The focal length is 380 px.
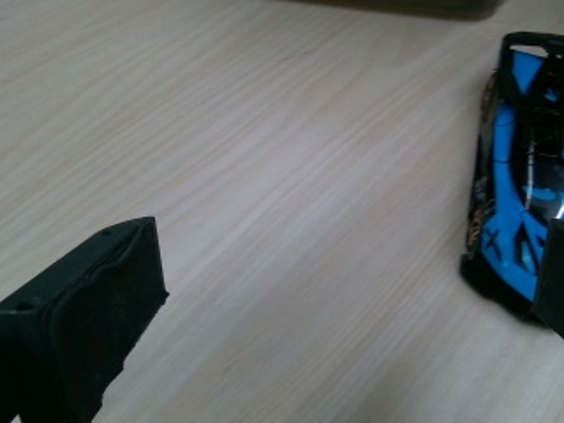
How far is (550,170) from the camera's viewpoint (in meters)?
0.160

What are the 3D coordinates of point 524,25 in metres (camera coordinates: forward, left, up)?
(0.259, -0.175, 0.134)

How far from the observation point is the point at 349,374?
149mm

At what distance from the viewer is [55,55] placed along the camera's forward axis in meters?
0.264

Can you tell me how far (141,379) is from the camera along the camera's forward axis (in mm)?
154

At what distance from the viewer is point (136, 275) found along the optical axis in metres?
0.079

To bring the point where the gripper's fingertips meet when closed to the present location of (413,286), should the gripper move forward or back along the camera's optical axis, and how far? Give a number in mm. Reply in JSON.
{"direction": "forward", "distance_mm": 53}

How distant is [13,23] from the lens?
28.7cm

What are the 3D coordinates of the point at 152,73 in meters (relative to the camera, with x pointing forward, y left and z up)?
(0.250, 0.082, 0.089)

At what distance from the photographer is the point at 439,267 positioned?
0.553ft

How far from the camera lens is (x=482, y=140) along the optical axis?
7.64 inches

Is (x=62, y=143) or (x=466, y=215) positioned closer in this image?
(x=466, y=215)

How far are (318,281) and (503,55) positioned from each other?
161mm

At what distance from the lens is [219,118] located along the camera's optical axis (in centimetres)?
22.6

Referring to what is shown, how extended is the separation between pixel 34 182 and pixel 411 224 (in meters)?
0.195

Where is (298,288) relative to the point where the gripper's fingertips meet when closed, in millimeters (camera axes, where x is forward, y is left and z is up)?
(57, 12, -27)

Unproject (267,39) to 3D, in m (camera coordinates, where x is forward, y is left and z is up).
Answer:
(0.263, 0.010, 0.118)

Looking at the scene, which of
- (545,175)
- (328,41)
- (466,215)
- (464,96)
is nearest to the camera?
(545,175)

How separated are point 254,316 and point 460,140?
0.480ft

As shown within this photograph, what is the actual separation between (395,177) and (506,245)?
65 mm

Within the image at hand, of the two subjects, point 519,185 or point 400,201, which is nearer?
point 519,185

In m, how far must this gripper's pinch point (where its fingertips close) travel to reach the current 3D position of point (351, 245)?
0.068

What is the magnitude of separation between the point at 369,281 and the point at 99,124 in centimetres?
17.6

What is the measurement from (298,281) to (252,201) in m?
0.048

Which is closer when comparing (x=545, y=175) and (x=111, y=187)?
(x=545, y=175)

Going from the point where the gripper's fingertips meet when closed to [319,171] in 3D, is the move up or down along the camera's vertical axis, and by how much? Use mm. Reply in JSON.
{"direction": "up", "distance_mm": 27}

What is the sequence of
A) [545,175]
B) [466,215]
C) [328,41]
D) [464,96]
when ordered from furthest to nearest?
[328,41] > [464,96] > [466,215] > [545,175]
